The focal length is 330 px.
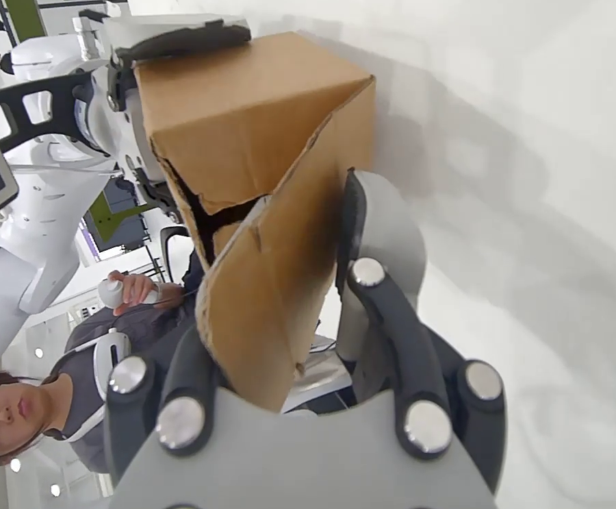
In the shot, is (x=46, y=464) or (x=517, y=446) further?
(x=46, y=464)

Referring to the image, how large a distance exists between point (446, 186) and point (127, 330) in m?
0.90

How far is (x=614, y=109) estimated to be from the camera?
0.08m

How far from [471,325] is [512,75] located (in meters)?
0.12

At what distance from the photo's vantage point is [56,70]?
21.1 cm

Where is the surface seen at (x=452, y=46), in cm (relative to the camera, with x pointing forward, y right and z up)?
(10.4, 5.1, 7.4)

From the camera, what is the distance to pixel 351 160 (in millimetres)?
116

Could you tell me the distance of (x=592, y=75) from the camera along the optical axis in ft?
0.25

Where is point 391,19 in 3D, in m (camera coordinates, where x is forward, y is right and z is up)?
(0.117, 0.033, 0.095)

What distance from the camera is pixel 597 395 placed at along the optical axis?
0.406ft

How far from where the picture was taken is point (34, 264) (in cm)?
41.6

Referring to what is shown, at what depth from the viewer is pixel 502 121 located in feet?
0.34

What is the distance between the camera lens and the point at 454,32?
0.329 feet

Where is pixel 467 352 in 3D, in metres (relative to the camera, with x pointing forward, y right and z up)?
(0.177, 0.083, -0.051)

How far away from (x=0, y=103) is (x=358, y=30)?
7.87 inches

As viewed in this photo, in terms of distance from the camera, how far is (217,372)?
74 mm

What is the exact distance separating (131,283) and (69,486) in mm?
4839

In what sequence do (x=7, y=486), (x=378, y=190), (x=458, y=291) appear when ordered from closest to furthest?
(x=378, y=190), (x=458, y=291), (x=7, y=486)

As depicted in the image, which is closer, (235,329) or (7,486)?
(235,329)

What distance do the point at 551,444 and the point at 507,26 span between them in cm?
18.1

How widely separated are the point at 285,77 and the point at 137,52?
65 millimetres

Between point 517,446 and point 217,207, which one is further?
point 517,446

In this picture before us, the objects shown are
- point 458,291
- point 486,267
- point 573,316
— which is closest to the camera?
point 573,316
